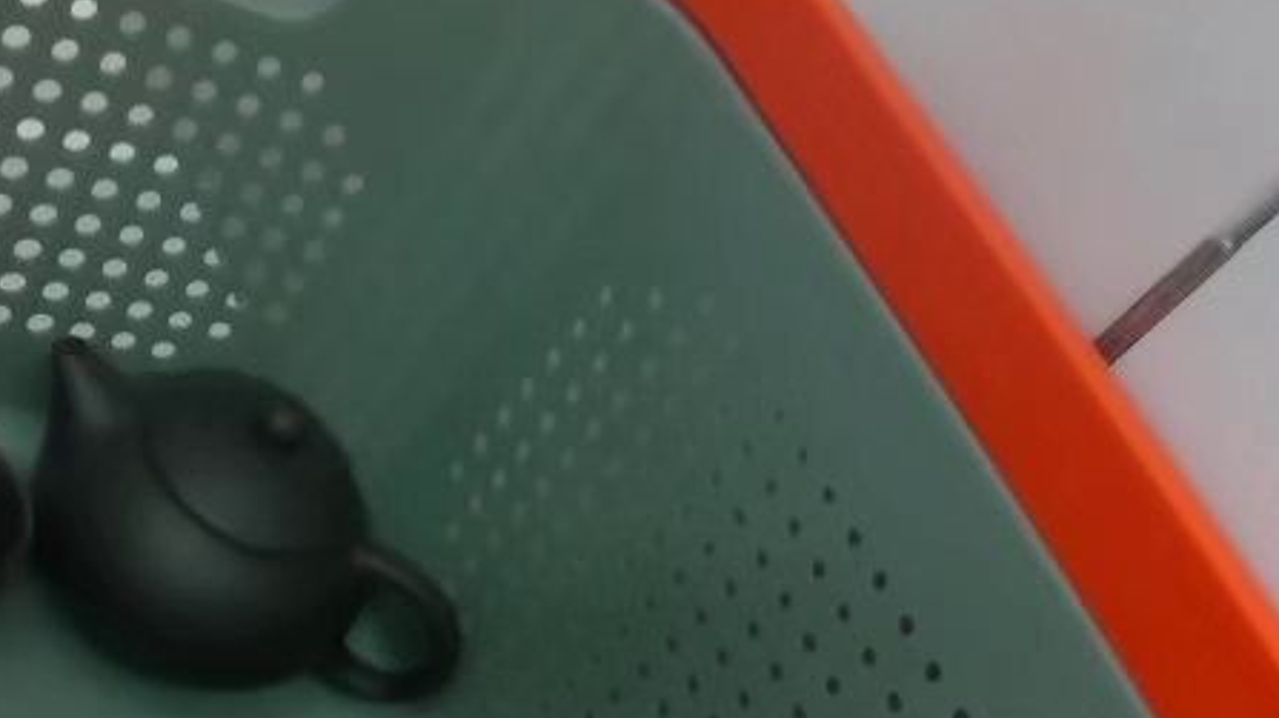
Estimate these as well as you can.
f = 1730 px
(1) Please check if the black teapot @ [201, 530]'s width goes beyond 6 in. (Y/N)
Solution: N
